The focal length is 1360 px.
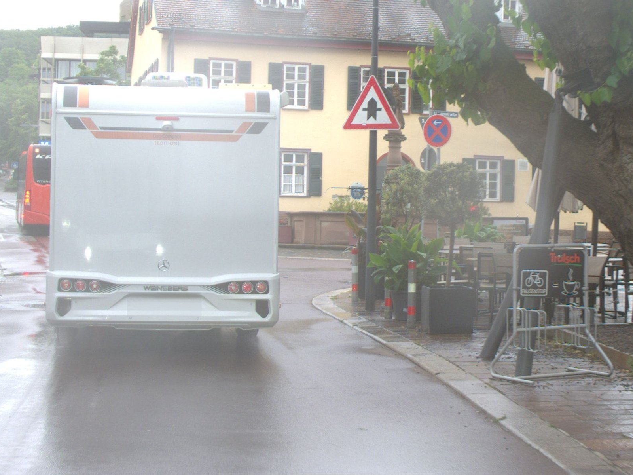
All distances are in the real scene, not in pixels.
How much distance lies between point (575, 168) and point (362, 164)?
36.6m

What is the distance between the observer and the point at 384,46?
159 ft

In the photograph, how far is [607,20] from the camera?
1051 centimetres

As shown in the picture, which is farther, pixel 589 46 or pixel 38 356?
pixel 38 356

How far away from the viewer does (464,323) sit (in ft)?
50.0

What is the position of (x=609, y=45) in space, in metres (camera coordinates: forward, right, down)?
(10.65, 2.30, -1.50)

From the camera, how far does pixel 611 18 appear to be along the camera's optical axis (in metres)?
10.5

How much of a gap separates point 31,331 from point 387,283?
4301mm

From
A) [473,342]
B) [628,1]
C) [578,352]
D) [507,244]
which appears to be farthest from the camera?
[507,244]

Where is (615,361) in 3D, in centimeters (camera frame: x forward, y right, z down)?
(1140, 252, 104)

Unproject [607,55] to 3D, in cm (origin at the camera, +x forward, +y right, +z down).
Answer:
(1072, 230, -143)

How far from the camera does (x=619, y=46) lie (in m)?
10.7

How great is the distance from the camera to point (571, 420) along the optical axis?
9.58 meters

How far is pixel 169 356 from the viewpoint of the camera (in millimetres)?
12641

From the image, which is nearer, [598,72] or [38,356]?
[598,72]

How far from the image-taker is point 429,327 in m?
15.7

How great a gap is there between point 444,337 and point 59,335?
445 cm

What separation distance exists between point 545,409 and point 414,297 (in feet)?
21.4

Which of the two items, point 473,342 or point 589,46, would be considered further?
point 473,342

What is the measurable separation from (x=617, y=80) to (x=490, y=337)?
4.71 m

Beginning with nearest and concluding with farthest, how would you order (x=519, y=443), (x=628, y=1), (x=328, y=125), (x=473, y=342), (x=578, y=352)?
(x=519, y=443), (x=628, y=1), (x=578, y=352), (x=473, y=342), (x=328, y=125)

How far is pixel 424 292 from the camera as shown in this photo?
15.7 metres

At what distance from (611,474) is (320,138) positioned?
40642 mm
